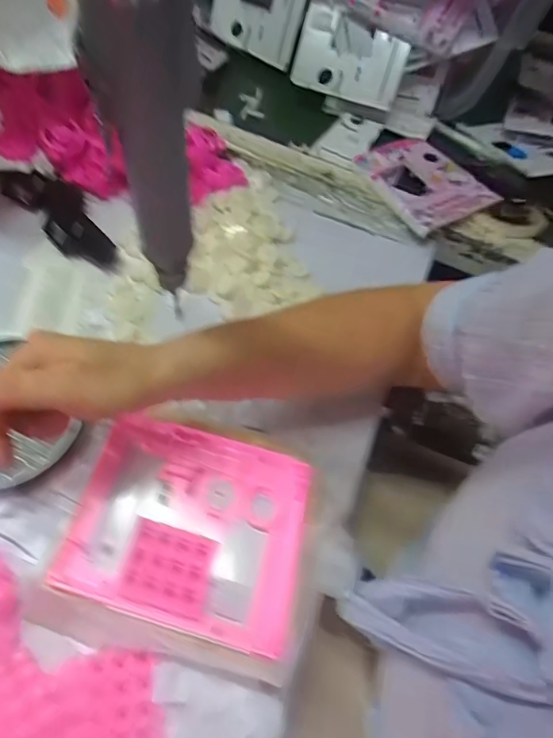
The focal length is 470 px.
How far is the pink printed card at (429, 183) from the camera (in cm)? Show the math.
Endpoints: (357, 161), (500, 200)
Real span ≈ 18.6 cm
Apparent span = √((500 - 357)² + (200 - 161)²) = 148 px
Depth = focal length × real span / apparent span = 470 × 18.6 / 148 = 59.1 cm
